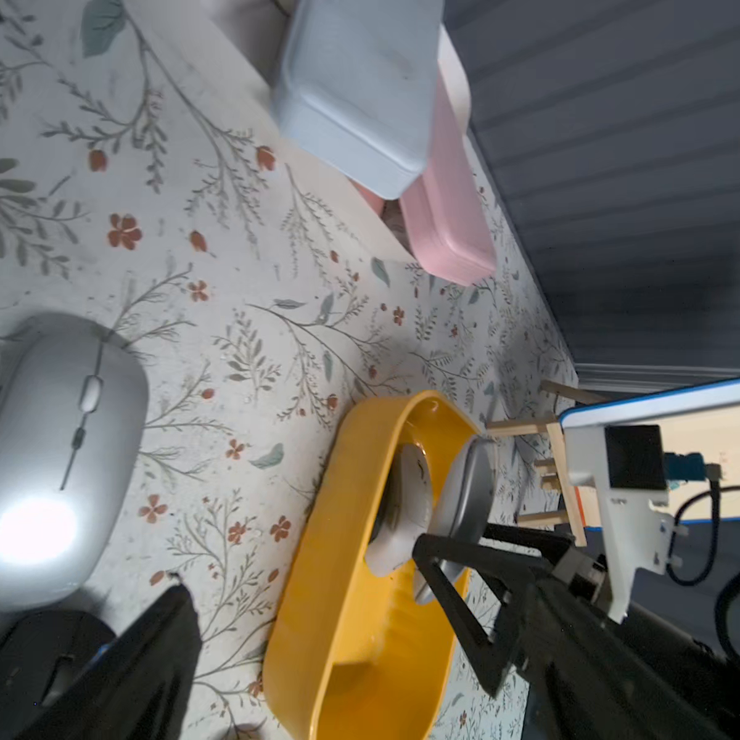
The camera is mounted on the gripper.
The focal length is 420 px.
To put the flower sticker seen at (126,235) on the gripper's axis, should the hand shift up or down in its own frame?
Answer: Up
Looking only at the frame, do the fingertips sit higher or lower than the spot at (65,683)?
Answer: Higher
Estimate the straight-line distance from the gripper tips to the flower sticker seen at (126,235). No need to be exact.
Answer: About 20 centimeters
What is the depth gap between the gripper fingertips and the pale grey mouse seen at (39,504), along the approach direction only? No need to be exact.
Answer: About 6 centimeters
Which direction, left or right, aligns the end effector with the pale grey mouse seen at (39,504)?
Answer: Left
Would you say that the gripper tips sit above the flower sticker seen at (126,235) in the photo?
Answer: No
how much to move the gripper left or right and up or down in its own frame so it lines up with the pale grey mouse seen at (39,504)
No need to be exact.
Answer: 13 centimeters left / 3 centimeters down
